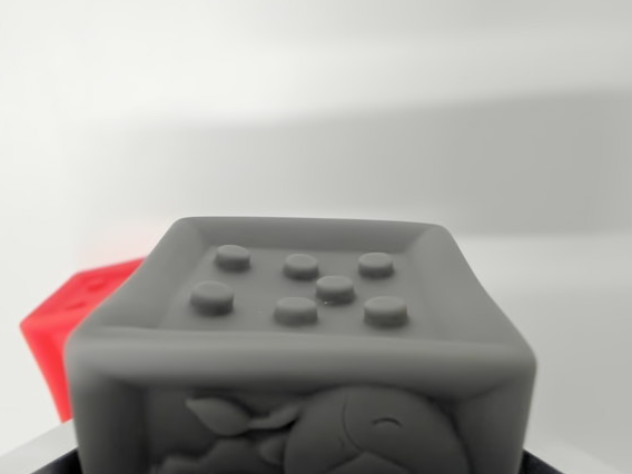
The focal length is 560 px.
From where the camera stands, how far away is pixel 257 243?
10.3cm

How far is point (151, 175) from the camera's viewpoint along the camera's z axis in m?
0.26

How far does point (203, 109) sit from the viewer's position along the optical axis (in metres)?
0.25

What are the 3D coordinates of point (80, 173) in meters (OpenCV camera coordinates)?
(-0.106, -0.029, 0.256)

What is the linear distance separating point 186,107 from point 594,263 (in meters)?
0.20

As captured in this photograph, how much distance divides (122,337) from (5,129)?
8.70 inches

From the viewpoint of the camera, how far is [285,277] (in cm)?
9.1

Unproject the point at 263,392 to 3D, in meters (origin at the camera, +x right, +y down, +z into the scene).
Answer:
(-0.007, 0.020, 0.071)

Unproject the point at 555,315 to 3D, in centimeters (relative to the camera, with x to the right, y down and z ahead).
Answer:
(11.6, 3.8, 27.4)

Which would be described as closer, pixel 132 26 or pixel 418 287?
pixel 418 287

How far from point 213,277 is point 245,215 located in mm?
172

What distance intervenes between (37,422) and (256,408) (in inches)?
10.61

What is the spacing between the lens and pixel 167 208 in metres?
0.26

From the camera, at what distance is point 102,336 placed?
70 millimetres

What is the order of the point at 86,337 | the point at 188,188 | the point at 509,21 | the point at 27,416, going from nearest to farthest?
the point at 86,337 → the point at 509,21 → the point at 188,188 → the point at 27,416

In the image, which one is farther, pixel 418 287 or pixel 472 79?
pixel 472 79

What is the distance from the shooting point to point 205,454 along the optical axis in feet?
0.24

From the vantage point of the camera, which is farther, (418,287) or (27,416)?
(27,416)

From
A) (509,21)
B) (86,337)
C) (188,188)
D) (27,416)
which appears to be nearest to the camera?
(86,337)

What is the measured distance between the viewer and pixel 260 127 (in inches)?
9.81

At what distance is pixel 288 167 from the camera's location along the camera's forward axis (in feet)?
0.83

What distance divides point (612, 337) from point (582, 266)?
0.04 meters

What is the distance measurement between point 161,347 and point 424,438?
0.114ft
